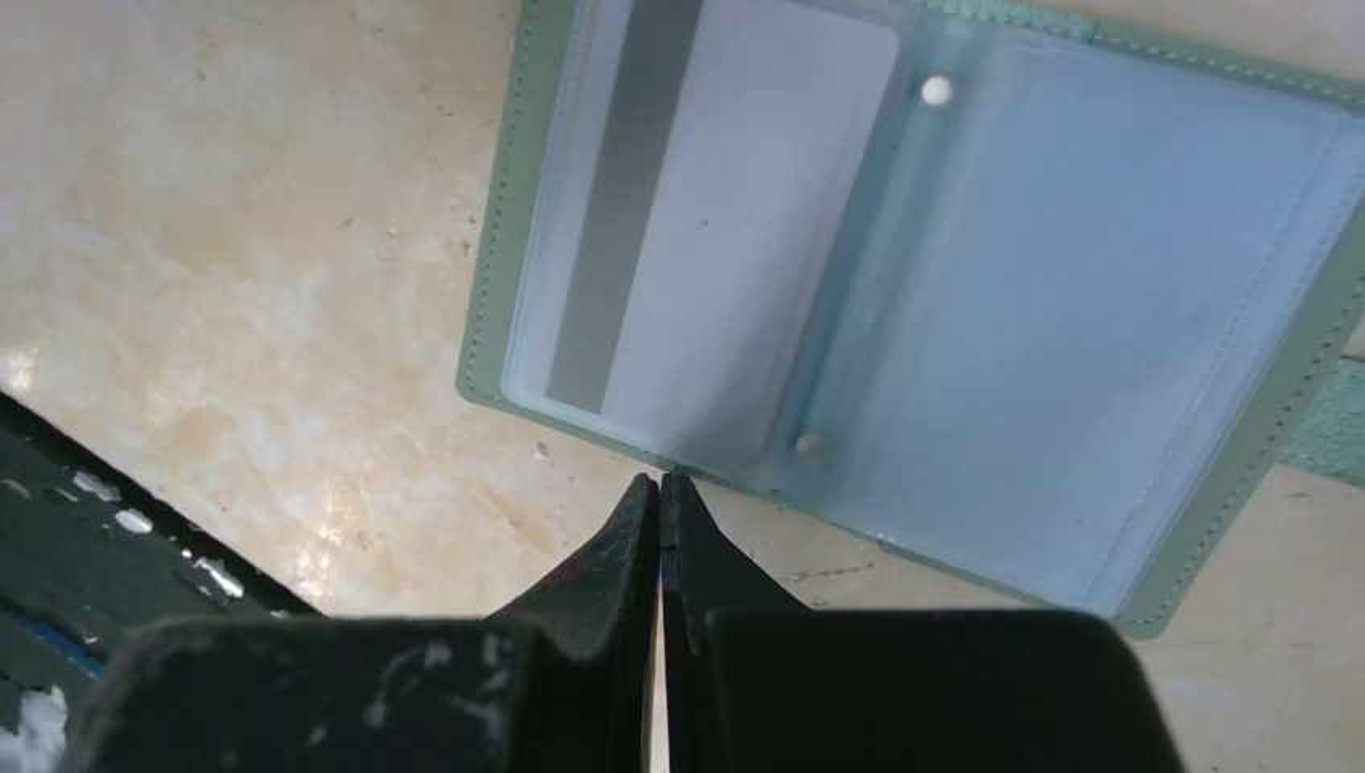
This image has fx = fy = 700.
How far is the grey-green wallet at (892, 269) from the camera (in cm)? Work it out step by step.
True size ≈ 16.5 cm
Edge pixels: (495, 170), (1322, 378)
Apparent size = sqrt((1322 - 495)^2 + (378 - 170)^2) = 853 px
Depth = focal length * true size / apparent size = 700 * 16.5 / 853 = 13.5 cm
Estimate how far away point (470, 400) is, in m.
0.168
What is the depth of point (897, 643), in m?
0.033
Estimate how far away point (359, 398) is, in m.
0.176
